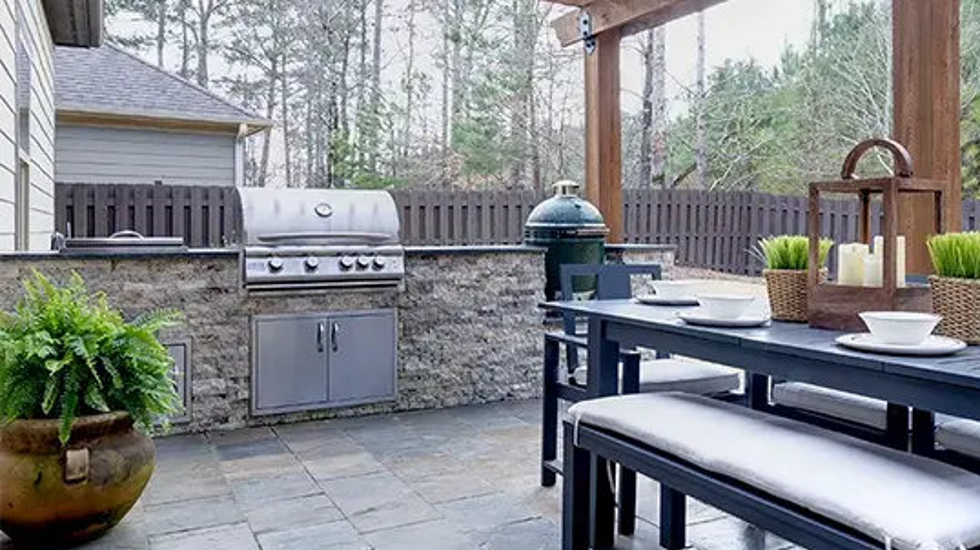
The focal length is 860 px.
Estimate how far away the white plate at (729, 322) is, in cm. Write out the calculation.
Endpoints: (678, 317), (769, 322)
Physical size ≈ 26.2 cm
Size in the image = √((769 - 678)² + (322 - 317)²) = 91 px
Depth = focal length × physical size / size in the image = 860 × 26.2 / 91 = 247.6 cm
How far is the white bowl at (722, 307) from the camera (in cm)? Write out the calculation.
Endpoints: (697, 297), (755, 299)
Physical size ≈ 16.7 cm
Size in the image = √((755 - 697)² + (299 - 297)²) = 58 px
Depth = focal length × physical size / size in the image = 860 × 16.7 / 58 = 247.6 cm
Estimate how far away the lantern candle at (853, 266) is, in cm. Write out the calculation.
Endpoints: (853, 242), (853, 285)
Physical size ≈ 11.7 cm
Size in the image = 285 - 242 = 43 px
Depth = focal length × physical size / size in the image = 860 × 11.7 / 43 = 234.0 cm
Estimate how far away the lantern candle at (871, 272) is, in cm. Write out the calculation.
Endpoints: (874, 254), (872, 287)
Physical size ≈ 8.8 cm
Size in the image = √((874 - 872)² + (287 - 254)²) = 33 px
Depth = focal length × physical size / size in the image = 860 × 8.8 / 33 = 229.3 cm
